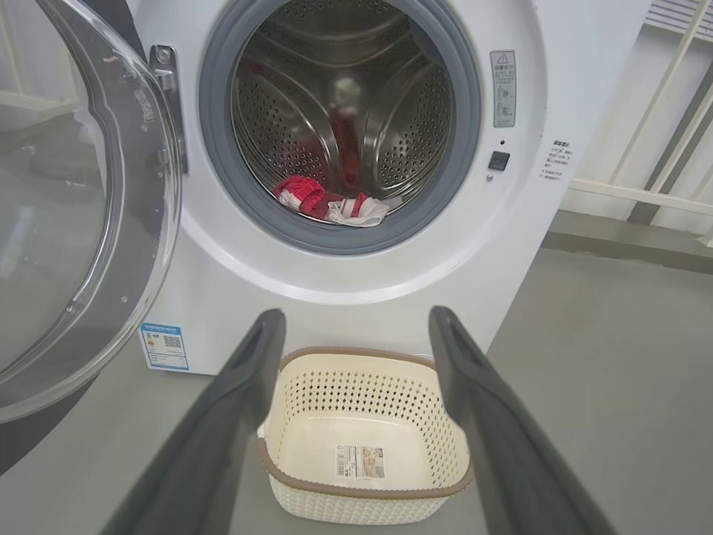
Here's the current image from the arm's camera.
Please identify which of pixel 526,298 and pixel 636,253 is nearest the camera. pixel 526,298
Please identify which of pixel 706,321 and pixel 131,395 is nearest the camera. pixel 131,395
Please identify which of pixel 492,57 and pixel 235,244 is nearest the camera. pixel 492,57
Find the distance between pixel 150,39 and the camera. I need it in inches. 16.0
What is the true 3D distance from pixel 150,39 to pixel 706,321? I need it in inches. 63.5
